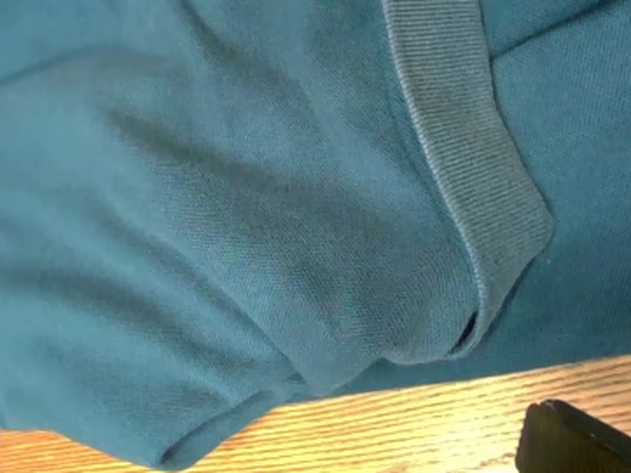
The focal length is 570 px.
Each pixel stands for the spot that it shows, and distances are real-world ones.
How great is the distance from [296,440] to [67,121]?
16.5 cm

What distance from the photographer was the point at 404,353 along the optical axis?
0.184 metres

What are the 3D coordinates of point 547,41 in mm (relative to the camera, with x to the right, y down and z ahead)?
(71, -60, 180)

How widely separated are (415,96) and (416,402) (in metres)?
0.119

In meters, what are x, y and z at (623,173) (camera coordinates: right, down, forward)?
(0.091, -0.019, 0.177)

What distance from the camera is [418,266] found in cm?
18.2

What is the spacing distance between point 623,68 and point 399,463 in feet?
0.526

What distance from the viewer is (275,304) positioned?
17.6 centimetres

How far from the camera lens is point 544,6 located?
0.176m

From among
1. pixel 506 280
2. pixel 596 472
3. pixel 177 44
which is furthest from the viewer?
pixel 177 44

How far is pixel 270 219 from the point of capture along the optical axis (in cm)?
18.4

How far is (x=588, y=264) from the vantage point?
0.602ft

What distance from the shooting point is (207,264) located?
0.607ft

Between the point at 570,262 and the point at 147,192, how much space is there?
141mm

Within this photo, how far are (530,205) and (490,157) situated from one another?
19 millimetres

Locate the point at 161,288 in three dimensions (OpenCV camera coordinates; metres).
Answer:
(-0.056, 0.019, 0.202)

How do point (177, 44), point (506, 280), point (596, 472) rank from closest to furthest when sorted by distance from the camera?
point (596, 472)
point (506, 280)
point (177, 44)

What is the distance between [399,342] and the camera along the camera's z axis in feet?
0.595

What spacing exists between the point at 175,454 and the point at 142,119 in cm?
12.6

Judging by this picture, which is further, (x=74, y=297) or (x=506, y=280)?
(x=74, y=297)

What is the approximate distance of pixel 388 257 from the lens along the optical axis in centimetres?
18.2

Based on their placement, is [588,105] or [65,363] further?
[65,363]
